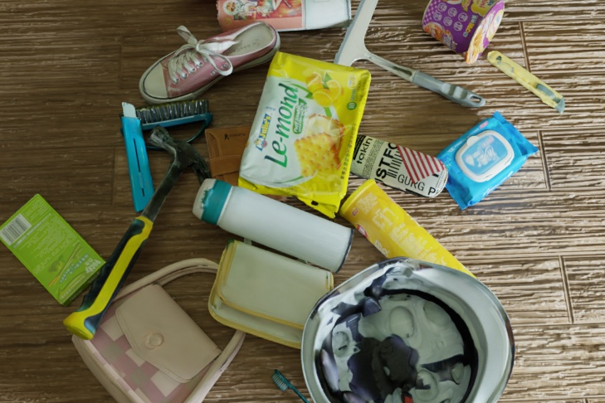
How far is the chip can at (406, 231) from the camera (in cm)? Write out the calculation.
Edge pixels: (369, 180), (471, 276)
Real size parallel to the image plane ~ 20.2 cm
Size in pixels = sqrt((471 - 369)**2 + (276 - 180)**2) = 140 px
Focal length ~ 760 px
Distance from the camera = focal length * real size / size in pixels = 760 * 20.2 / 140 = 109.7 cm
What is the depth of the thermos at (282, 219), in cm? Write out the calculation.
Edge pixels: (196, 194), (348, 253)
Real size parallel to the image plane ~ 22.9 cm
Size in pixels = sqrt((348 - 196)**2 + (253 - 194)**2) = 163 px
Distance from the camera = focal length * real size / size in pixels = 760 * 22.9 / 163 = 106.8 cm
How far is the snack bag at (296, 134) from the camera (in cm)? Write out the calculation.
Edge pixels: (319, 60), (288, 196)
Real size parallel to the image plane ~ 20.9 cm
Size in pixels = sqrt((319 - 288)**2 + (196 - 60)**2) = 139 px
Distance from the camera = focal length * real size / size in pixels = 760 * 20.9 / 139 = 114.3 cm
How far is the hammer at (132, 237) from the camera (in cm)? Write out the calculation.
Edge pixels: (182, 140), (90, 339)
Real size parallel to the image plane ~ 30.8 cm
Size in pixels = sqrt((182 - 90)**2 + (339 - 140)**2) = 219 px
Distance from the camera = focal length * real size / size in pixels = 760 * 30.8 / 219 = 106.9 cm
